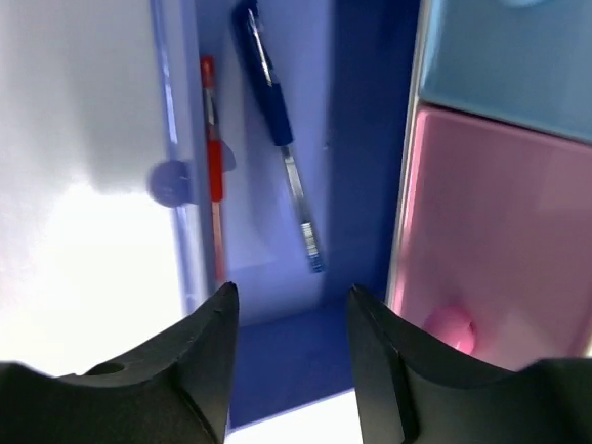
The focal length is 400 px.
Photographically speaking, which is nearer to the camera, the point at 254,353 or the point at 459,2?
the point at 459,2

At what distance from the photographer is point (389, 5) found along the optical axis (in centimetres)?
20.0

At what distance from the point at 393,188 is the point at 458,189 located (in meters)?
0.12

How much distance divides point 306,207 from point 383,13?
10.6 cm

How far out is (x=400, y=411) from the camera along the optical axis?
73mm

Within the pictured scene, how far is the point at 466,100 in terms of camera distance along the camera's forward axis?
119 mm

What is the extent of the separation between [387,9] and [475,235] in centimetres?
13.3

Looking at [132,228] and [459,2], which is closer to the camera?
[459,2]

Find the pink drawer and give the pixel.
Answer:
(498, 218)

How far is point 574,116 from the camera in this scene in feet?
0.30

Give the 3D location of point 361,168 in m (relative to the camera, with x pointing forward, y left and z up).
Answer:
(0.231, -0.037, 0.031)

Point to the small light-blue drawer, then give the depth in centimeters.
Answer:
(518,44), 10.0 centimeters

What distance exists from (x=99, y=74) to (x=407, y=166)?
0.427 ft

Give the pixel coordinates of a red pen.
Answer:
[212, 178]

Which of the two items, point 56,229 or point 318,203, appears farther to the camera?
point 318,203

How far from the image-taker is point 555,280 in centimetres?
10.1

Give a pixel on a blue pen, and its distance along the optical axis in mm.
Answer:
[281, 151], 212 mm

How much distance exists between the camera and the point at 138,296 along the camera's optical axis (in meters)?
0.22

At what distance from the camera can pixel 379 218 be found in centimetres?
25.0

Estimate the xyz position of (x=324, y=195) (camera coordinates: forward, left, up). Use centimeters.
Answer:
(23.1, -1.6, 1.5)

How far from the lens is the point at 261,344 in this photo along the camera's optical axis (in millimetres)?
234
